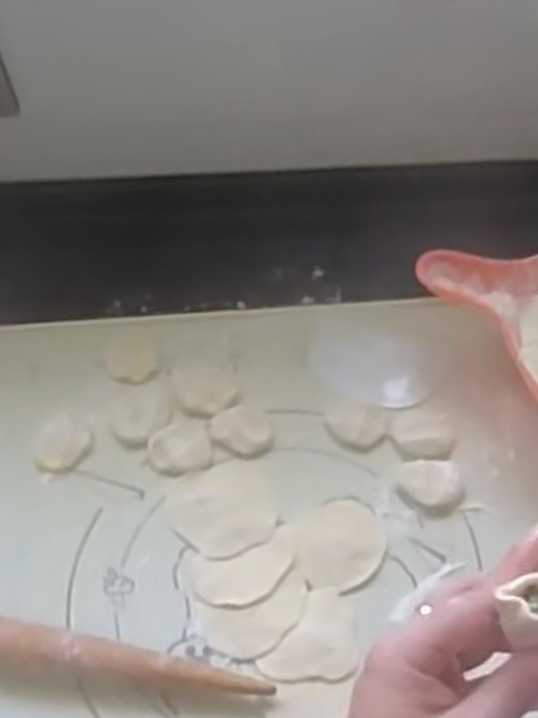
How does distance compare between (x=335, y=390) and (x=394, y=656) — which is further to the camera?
(x=335, y=390)

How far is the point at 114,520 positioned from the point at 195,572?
7.1 centimetres

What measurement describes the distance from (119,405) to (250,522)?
13.9 centimetres

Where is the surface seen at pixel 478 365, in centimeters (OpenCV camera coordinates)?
(15.6, 0.5, 68.2)

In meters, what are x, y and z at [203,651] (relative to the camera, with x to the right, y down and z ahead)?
(-0.040, 0.182, 0.581)

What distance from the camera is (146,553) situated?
626 mm

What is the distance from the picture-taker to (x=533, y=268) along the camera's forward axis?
655mm

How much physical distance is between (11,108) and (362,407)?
353 mm

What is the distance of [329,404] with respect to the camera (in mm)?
672

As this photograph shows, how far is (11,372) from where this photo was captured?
729 mm

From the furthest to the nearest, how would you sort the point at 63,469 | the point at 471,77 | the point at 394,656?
the point at 471,77, the point at 63,469, the point at 394,656

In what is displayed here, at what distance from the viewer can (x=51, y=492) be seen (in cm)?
66.2

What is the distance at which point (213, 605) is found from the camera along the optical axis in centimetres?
59.7

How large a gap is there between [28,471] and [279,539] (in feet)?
0.606

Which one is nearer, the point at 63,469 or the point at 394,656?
the point at 394,656

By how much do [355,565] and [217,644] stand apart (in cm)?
9.9

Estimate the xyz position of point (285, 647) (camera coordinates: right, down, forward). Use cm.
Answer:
(1.0, 17.8, 57.1)

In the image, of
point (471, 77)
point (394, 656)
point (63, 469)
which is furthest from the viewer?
point (471, 77)

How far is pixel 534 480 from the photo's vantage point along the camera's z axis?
2.046 ft

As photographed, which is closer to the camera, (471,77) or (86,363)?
(86,363)

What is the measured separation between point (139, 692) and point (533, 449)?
1.001 feet

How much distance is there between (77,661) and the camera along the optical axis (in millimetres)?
566

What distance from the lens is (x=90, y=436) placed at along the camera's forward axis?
68.2 cm
